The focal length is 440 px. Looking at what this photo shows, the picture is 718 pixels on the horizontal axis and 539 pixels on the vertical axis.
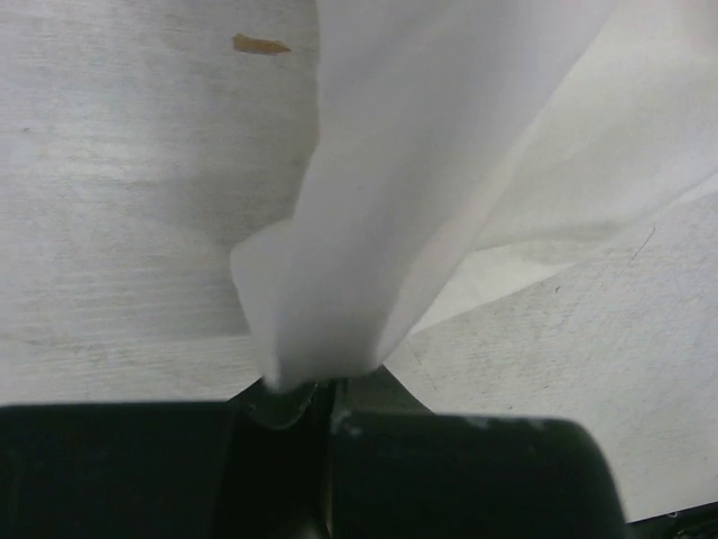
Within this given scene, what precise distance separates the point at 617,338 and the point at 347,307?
0.461ft

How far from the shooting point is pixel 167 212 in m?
0.117

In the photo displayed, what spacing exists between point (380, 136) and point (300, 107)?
0.023 m

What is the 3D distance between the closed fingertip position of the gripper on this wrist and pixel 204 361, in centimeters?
4.9

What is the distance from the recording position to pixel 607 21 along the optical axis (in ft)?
0.379

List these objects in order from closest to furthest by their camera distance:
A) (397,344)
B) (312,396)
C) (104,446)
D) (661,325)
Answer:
(104,446), (312,396), (397,344), (661,325)

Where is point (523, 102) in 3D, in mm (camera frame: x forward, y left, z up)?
(125, -48, 48)

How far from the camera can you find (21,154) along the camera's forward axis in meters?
0.100

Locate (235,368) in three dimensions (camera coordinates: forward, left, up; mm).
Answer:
(157, 43, -35)

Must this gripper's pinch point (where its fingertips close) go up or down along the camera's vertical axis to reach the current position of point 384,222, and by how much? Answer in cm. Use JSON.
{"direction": "up", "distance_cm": 3.2}

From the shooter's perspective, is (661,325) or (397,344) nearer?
(397,344)

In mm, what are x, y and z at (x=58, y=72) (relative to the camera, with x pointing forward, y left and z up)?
(93, 63, 42)

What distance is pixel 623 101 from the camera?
0.132 metres

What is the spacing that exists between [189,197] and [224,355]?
0.198 feet

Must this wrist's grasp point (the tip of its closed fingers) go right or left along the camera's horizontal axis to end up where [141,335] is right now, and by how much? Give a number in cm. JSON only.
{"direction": "left", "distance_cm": 6.2}

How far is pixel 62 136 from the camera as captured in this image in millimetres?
100

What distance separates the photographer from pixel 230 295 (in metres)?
0.138

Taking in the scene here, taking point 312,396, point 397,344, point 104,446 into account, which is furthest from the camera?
point 397,344

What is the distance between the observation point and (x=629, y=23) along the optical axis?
0.117 meters

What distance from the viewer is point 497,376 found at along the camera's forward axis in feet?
0.658

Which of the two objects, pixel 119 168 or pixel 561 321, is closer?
pixel 119 168

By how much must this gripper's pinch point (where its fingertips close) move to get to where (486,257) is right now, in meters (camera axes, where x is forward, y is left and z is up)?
(0.008, -0.052, 0.022)

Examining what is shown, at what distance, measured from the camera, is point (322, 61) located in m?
0.105

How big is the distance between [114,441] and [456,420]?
2.5cm

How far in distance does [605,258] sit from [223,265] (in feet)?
0.469

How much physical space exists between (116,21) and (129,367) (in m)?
0.102

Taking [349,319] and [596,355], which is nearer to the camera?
[349,319]
